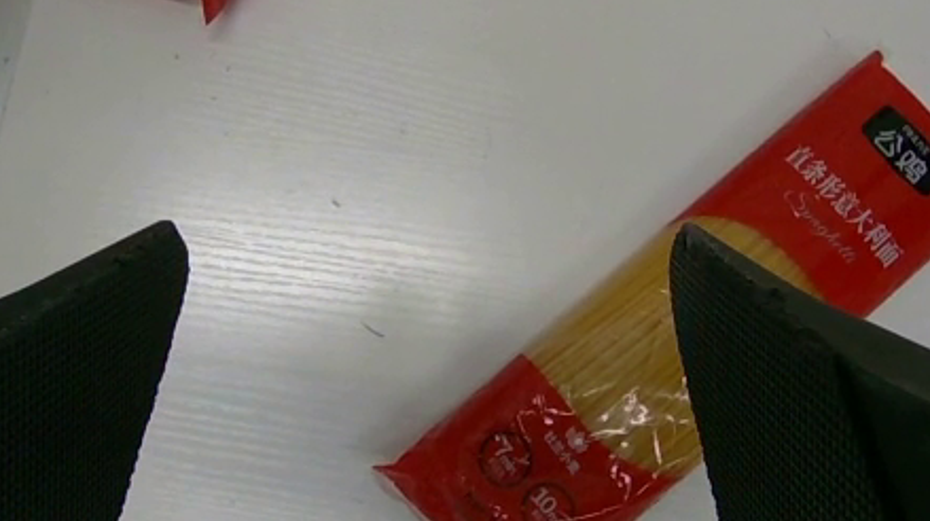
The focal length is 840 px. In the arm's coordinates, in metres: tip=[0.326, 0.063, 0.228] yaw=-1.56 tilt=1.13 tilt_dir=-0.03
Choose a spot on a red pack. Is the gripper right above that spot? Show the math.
Red pack: pixel (570, 443)
Going straight down, the gripper lands at: (401, 303)
Gap right in the image ≈ 0.067 m
Gap up in the image ≈ -0.055 m
Image right, in the arm's axes = (cos(yaw), sin(yaw)) = (cos(-1.56), sin(-1.56)) = (0.011, -1.000)
Image up, in the arm's axes = (-sin(yaw), cos(yaw)) = (1.000, 0.011)
Move = gap right * image right + gap up * image up = 0.067 * (0.011, -1.000) + (-0.055) * (1.000, 0.011) = (-0.054, -0.068) m
New position = tip + move = (0.326, 0.063) + (-0.054, -0.068) = (0.272, -0.005) m
Length of the move = sqrt((-0.054)^2 + (-0.068)^2) = 0.087 m
Lined up (within 0.02 m)? 0.087 >= 0.02, so no
